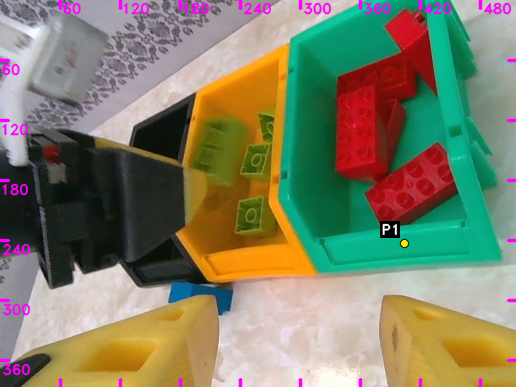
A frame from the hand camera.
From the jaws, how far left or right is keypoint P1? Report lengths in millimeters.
right by 64

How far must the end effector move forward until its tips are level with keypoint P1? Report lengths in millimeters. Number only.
119

